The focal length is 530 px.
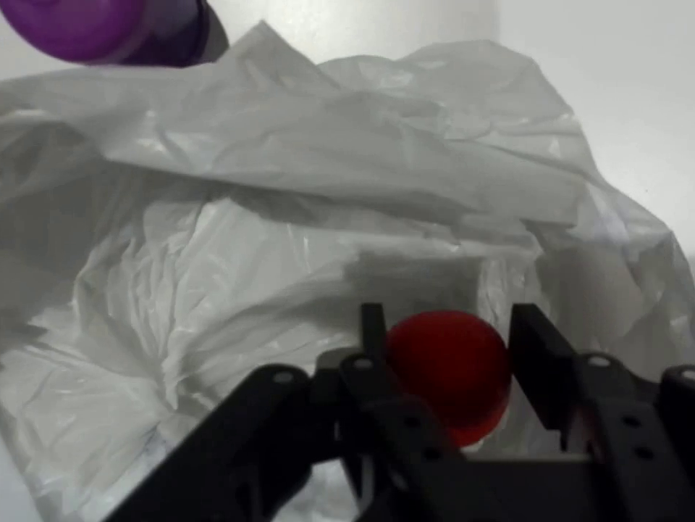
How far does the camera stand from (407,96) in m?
0.189

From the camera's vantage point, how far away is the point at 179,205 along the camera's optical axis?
0.207m

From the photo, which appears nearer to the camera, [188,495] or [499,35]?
[188,495]

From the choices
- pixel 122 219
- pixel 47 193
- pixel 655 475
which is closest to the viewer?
pixel 655 475

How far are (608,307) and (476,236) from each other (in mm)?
57

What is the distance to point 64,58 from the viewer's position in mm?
155

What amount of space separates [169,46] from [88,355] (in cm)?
12.4

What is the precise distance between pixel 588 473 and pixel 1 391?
0.214 meters

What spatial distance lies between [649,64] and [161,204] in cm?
18.9

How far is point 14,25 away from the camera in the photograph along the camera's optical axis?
0.152 m

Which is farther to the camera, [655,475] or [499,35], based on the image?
[499,35]

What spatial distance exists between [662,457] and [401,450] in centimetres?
4.3

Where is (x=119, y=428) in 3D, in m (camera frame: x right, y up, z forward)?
(-0.093, -0.068, 0.218)

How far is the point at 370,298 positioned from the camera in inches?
7.97

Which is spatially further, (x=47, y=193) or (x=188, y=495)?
(x=47, y=193)

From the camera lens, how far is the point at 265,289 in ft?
0.671

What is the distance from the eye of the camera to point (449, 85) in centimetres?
19.2

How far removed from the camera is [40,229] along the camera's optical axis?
0.192 meters

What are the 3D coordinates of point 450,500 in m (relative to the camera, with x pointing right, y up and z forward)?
(0.015, -0.034, 0.075)

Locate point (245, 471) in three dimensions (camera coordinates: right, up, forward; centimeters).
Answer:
(-1.8, -3.7, 9.3)

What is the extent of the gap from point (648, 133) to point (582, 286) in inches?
2.44

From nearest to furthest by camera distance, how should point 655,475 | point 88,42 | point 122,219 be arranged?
1. point 655,475
2. point 88,42
3. point 122,219

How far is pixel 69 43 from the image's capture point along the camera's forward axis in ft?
0.495
